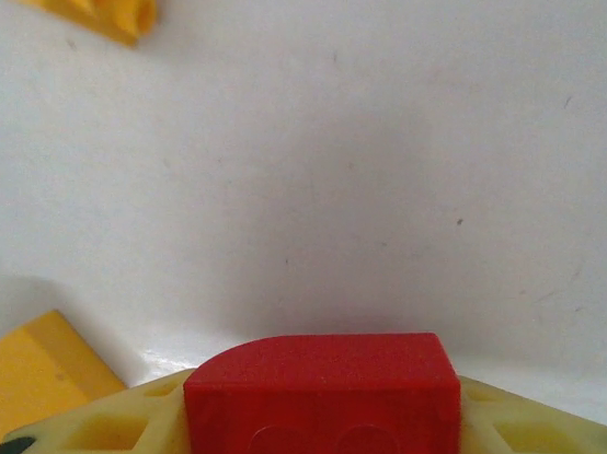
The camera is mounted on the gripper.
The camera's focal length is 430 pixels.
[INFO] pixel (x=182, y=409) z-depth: 7 centimetres
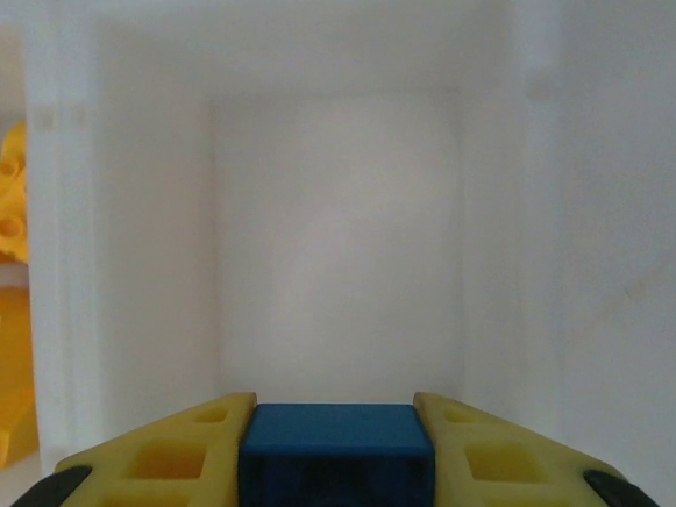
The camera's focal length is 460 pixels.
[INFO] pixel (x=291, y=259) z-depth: 18 centimetres
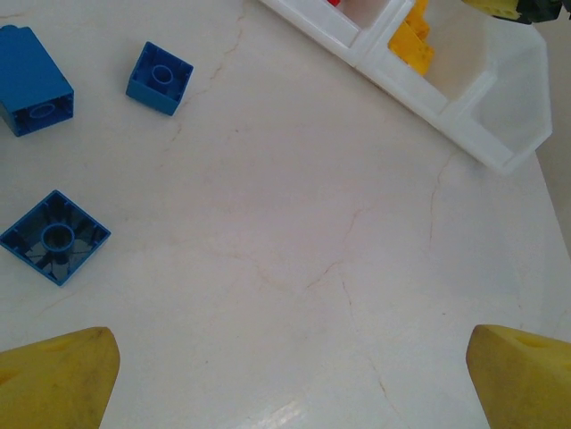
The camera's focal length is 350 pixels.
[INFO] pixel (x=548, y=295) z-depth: 47 centimetres
